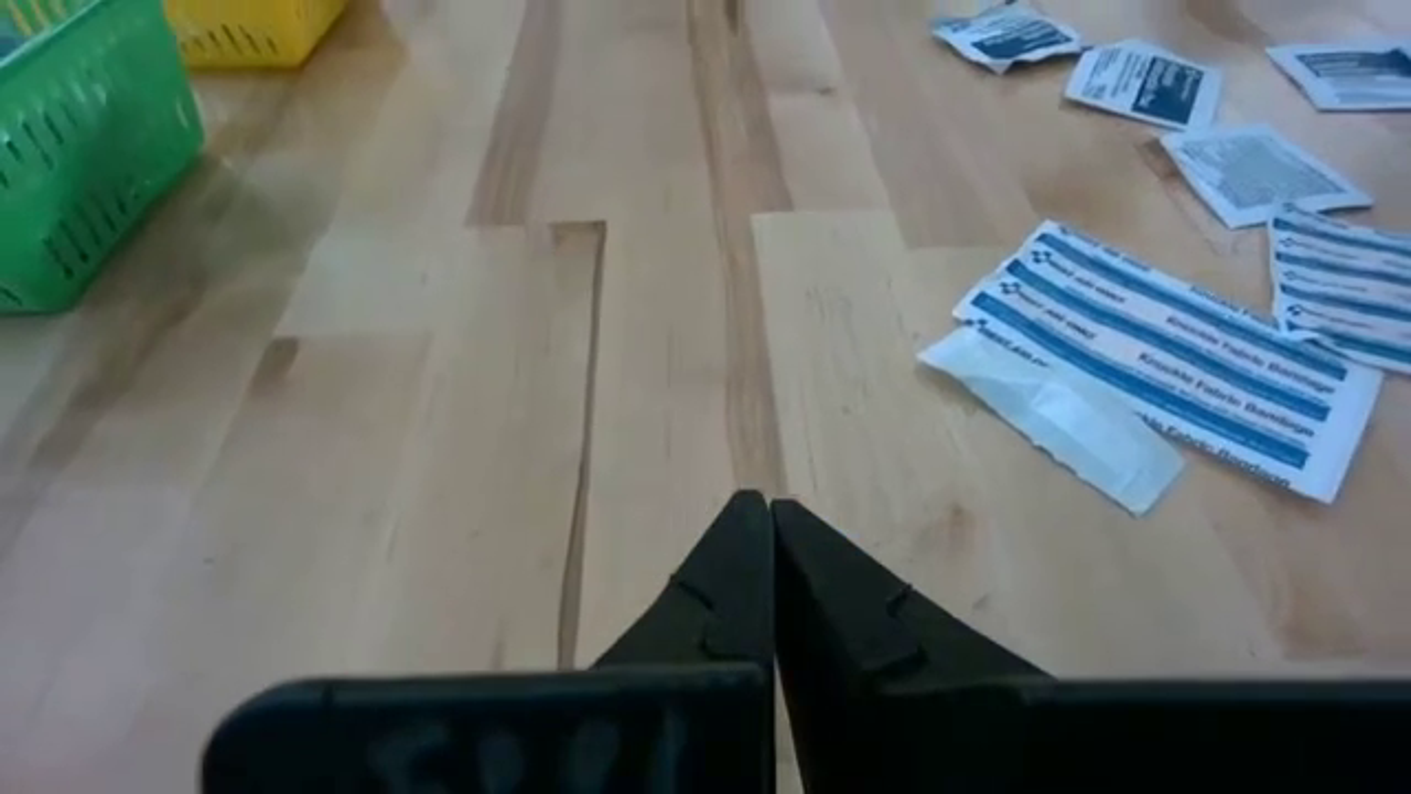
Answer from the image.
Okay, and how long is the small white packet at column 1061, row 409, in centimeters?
5.9 cm
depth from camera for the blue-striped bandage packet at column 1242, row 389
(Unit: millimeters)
169 mm
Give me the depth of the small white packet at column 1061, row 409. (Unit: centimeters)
16.6 cm
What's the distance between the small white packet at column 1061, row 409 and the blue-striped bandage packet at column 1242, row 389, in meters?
0.046 m
